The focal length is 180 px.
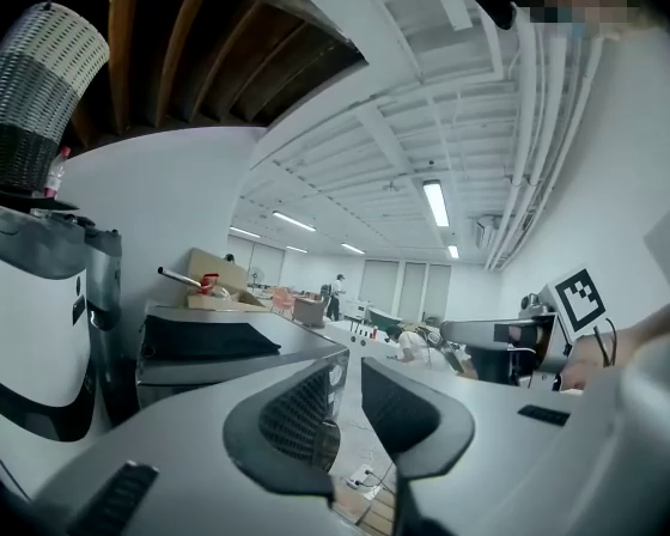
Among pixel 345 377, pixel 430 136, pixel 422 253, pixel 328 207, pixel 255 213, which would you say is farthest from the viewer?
pixel 422 253

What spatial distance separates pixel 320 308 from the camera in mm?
4898

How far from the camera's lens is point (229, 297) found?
110.8cm

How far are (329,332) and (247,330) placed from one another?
119.93 inches

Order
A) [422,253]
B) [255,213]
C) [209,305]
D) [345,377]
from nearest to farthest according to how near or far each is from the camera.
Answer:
[345,377], [209,305], [255,213], [422,253]

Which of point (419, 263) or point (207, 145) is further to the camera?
point (419, 263)

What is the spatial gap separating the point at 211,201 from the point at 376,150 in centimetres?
183.1

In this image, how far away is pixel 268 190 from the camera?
337.3 cm

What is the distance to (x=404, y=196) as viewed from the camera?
107.01 inches

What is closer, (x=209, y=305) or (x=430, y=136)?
(x=209, y=305)

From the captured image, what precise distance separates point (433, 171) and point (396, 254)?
4029 mm

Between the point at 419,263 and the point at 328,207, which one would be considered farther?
the point at 419,263

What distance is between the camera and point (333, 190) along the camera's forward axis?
3.016 meters

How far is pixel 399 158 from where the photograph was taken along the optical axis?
169.4 centimetres

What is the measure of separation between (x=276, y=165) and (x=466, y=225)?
140.32 inches

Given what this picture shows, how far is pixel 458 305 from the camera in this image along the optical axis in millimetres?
4667

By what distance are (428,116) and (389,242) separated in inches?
162.04

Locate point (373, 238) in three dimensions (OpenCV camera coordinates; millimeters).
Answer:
(1123, -854, 5113)

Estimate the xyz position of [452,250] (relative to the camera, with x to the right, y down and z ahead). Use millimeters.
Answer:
(2886, -433, 3922)

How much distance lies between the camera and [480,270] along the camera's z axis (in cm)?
448.3

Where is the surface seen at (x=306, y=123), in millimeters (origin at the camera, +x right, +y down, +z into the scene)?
(-270, -1317, 1391)

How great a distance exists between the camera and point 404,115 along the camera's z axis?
126.1cm

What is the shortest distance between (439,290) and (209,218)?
19.064 ft
